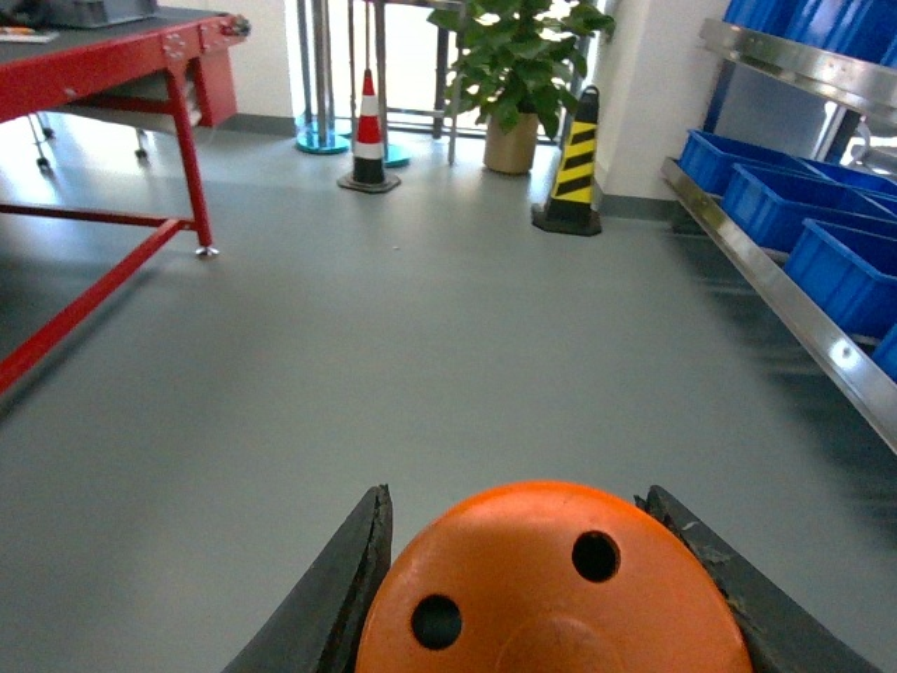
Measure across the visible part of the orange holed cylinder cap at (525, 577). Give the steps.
Real span ≈ 4.0 cm
Edge pixels: (386, 577), (709, 577)
Span in pixels = 709 − 386 = 323 px
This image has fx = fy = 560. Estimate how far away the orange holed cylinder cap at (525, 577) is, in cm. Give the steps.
Depth = focal length × real span ÷ span in pixels = 560 × 4.0 ÷ 323 = 6.9 cm
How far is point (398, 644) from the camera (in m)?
0.067
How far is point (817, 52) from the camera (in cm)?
161.4
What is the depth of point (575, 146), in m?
2.621
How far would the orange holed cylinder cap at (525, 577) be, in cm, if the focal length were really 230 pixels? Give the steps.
Depth = focal length × real span ÷ span in pixels = 230 × 4.0 ÷ 323 = 2.8 cm
